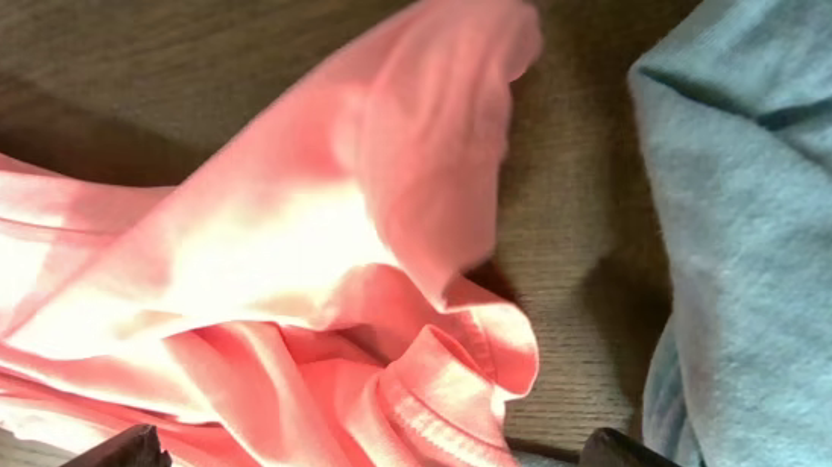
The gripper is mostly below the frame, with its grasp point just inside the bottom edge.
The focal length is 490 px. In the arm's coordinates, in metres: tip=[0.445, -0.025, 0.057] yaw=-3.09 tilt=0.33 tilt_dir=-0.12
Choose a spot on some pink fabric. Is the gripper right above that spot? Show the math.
Pink fabric: at (243, 308)
Going straight down, the gripper lands at: (425, 343)
Gap right in the image ~ -0.059 m
Gap up in the image ~ 0.000 m
Image right, in the arm's axes = (cos(yaw), sin(yaw)) = (cos(-3.09), sin(-3.09)) = (-0.999, -0.052)
Image up, in the arm's axes = (-sin(yaw), cos(yaw)) = (0.052, -0.999)
Move = gap right * image right + gap up * image up = -0.059 * (-0.999, -0.052) + 0.000 * (0.052, -0.999) = (0.059, 0.003) m
New position = tip + move = (0.445, -0.025) + (0.059, 0.003) = (0.504, -0.022) m
Length of the move = sqrt(0.059**2 + 0.003**2) = 0.059 m
Lined up (within 0.02 m)? 0.059 >= 0.02, so no
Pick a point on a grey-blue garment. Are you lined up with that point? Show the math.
Grey-blue garment: at (746, 84)
Going straight down, the gripper lands at: (425, 343)
Gap right in the image ~ 0.055 m
Gap up in the image ~ 0.066 m
Image right, in the arm's axes = (cos(yaw), sin(yaw)) = (cos(-3.09), sin(-3.09)) = (-0.999, -0.052)
Image up, in the arm's axes = (-sin(yaw), cos(yaw)) = (0.052, -0.999)
Move = gap right * image right + gap up * image up = 0.055 * (-0.999, -0.052) + 0.066 * (0.052, -0.999) = (-0.052, -0.069) m
New position = tip + move = (0.445, -0.025) + (-0.052, -0.069) = (0.393, -0.094) m
Length of the move = sqrt((-0.052)**2 + (-0.069)**2) = 0.086 m
Lined up (within 0.02 m)? 0.086 >= 0.02, so no
